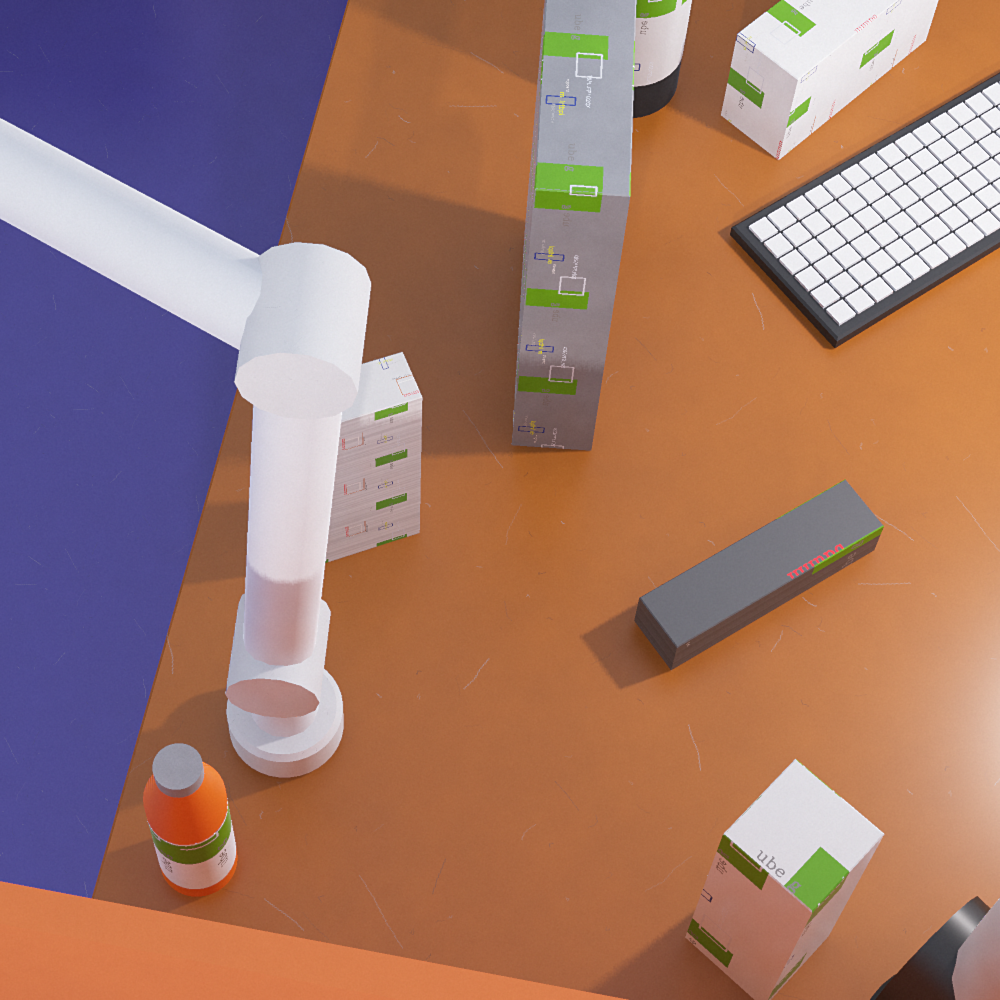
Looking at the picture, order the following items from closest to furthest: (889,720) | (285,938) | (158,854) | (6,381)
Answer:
(285,938) → (158,854) → (889,720) → (6,381)

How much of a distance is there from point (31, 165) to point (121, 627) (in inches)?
53.58

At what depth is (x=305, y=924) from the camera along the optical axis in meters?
1.425

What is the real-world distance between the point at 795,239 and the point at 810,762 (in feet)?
1.425

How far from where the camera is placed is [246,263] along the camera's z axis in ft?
3.488

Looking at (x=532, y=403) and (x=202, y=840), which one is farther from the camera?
(x=532, y=403)

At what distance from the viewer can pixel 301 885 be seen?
1438 millimetres

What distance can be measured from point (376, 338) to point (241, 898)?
45.3 cm

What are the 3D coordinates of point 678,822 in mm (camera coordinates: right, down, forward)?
(121, 219, 1471)

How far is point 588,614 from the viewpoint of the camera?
1.546 metres

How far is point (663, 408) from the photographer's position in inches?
64.32

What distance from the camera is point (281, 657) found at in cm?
134.3

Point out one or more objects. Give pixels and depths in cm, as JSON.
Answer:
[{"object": "bottle", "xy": [190, 822], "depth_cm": 132.7}]

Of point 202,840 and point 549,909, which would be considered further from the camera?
point 549,909

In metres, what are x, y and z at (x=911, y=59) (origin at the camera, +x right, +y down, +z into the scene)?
(0.345, -0.369, 1.814)

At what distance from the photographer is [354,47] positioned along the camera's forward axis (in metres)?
1.795

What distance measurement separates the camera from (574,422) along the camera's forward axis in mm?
1579

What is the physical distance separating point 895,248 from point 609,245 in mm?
390
